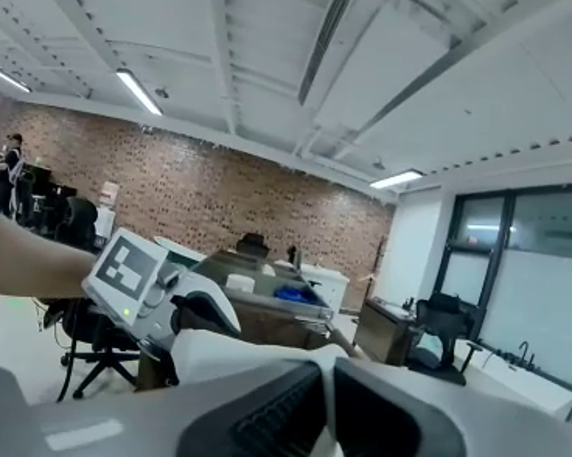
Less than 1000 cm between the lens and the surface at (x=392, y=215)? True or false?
True
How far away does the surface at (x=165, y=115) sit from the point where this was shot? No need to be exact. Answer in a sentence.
The camera is separated from the surface at (x=165, y=115) by 374 cm.
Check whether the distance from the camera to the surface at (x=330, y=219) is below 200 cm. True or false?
False
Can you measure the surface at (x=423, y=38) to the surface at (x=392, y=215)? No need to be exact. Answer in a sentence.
Measured in 3D, the distance from the surface at (x=423, y=38) to the surface at (x=392, y=215) is 379 cm.
